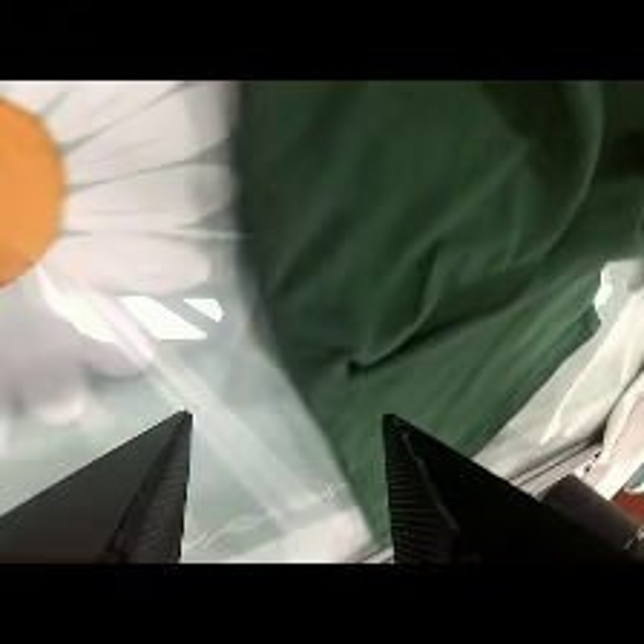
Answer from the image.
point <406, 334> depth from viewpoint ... 258 millimeters
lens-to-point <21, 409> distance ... 150 millimeters
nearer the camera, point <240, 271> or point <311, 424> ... point <240, 271>
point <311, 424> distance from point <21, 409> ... 118 millimeters
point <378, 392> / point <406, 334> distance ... 27 millimeters
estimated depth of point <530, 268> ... 304 millimeters
